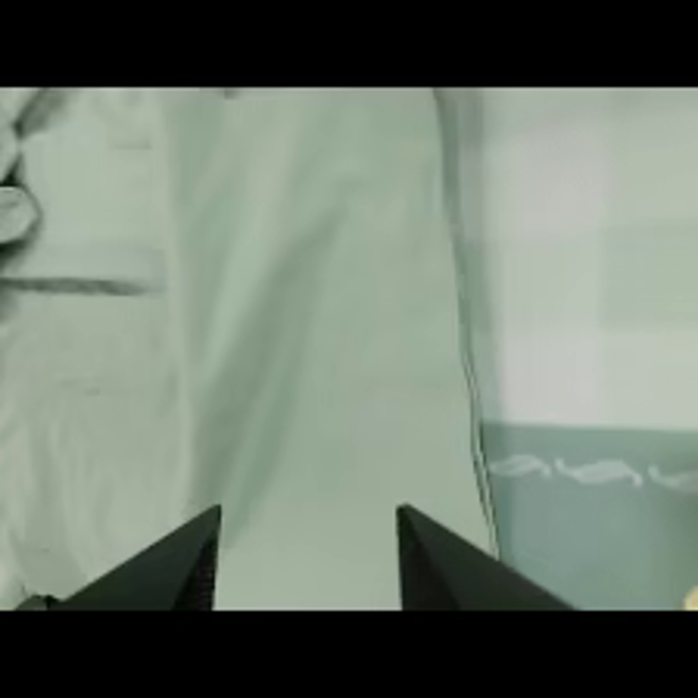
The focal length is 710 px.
Which one is farther, camera-wise: the surface at <356, 375> or the surface at <631, 574>? surface at <356, 375>
Let me know the depth of the surface at <500, 232>. Use metres. 0.297
Find the depth of the surface at <546, 338>. Use metres. 0.291
Which is the more distant of the surface at <422, 459> and the surface at <652, 331>? surface at <422, 459>
How far do you reckon the surface at <462, 138> is from the surface at <652, 331>, in metres? 0.110
